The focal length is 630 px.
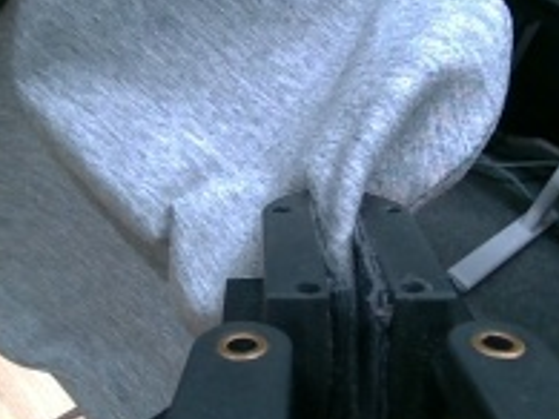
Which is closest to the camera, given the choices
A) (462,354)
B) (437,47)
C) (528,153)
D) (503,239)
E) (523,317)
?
(462,354)

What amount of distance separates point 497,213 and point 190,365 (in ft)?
5.847

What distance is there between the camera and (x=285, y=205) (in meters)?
0.117

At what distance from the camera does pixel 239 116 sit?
16.6 centimetres

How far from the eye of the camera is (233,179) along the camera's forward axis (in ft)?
0.511

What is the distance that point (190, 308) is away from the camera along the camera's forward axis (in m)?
0.132

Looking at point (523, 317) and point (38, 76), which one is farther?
point (523, 317)

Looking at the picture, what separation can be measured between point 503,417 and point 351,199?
0.056 m

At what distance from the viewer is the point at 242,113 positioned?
166 millimetres

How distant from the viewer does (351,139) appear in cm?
11.9

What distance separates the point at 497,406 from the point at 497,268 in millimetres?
1610

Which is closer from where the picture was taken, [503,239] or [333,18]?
[333,18]

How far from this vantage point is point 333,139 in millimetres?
126

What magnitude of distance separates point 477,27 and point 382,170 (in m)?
0.040

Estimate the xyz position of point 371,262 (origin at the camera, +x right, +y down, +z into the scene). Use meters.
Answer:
(0.013, 0.008, 0.090)

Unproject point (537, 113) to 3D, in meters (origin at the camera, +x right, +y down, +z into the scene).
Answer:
(0.817, -0.305, 1.965)

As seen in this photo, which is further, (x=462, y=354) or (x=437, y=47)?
(x=437, y=47)

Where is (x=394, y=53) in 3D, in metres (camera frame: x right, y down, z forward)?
(0.024, -0.033, 0.130)

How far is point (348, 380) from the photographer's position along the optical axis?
0.305 feet

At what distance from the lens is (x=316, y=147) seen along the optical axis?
13.3cm

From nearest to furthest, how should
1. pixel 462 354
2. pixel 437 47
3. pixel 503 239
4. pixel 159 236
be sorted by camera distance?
pixel 462 354 → pixel 437 47 → pixel 159 236 → pixel 503 239

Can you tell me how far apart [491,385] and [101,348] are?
0.148m

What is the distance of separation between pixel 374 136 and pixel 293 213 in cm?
2.1
